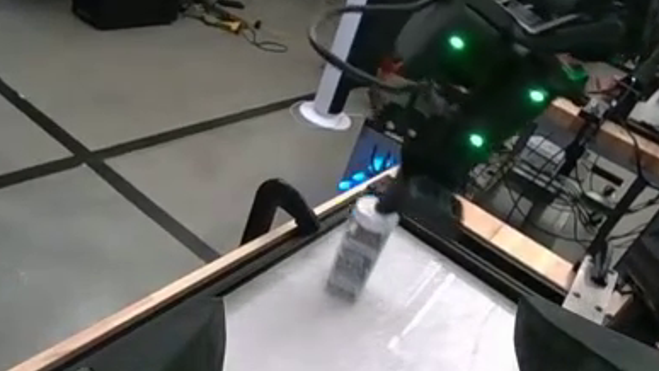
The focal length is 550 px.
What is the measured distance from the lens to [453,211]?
1.522 ft

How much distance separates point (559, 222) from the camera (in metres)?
2.626

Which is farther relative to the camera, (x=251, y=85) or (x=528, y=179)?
(x=251, y=85)

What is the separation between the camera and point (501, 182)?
271.6 centimetres

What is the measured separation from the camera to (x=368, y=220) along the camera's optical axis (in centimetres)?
55.0

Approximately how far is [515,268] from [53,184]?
1728 millimetres

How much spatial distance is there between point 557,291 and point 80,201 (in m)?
1.680

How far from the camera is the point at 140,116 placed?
8.404 feet

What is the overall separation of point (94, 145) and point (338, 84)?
141.2 cm

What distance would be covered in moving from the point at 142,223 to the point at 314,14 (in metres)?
3.356

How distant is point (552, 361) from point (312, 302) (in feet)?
1.646

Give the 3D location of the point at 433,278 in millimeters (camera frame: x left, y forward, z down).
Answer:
(-129, 679, 116)

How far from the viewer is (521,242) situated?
817mm

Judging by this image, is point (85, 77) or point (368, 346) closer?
point (368, 346)

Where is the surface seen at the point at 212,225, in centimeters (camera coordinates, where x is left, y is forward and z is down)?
(43.3, 203.1, 15.0)

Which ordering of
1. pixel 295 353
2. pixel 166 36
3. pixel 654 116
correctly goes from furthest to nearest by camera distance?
pixel 166 36 → pixel 654 116 → pixel 295 353

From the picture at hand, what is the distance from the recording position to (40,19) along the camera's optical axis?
3.154m

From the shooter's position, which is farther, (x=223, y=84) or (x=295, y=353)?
(x=223, y=84)

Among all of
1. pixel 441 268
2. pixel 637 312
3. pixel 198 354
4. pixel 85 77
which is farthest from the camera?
pixel 85 77

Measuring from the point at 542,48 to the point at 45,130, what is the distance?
88.65 inches

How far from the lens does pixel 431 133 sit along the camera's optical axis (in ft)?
1.539

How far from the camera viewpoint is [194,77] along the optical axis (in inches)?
122.27

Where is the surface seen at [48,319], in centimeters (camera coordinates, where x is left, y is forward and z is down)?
(75.5, 144.7, 35.9)
